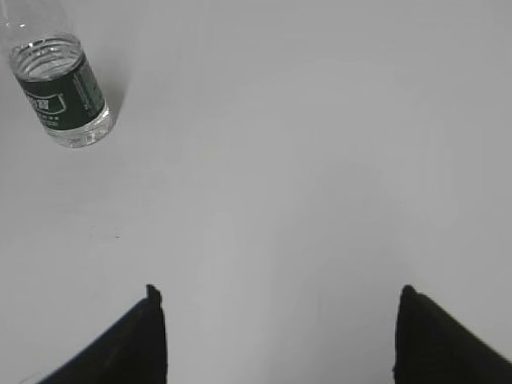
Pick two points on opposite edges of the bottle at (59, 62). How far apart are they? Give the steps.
Physical size ≈ 5.5 cm
Endpoints: (19, 82), (83, 52)
Size in the image = √((83 - 19)² + (82 - 52)²) = 71 px
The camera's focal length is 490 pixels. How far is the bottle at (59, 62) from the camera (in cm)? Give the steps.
Distance from the camera = focal length × physical size / size in the image = 490 × 5.5 / 71 = 38.0 cm
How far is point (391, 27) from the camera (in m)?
0.567
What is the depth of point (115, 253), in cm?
39.0
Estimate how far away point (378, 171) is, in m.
0.438
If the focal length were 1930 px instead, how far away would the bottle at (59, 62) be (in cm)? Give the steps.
Distance from the camera = focal length × physical size / size in the image = 1930 × 5.5 / 71 = 149.5 cm
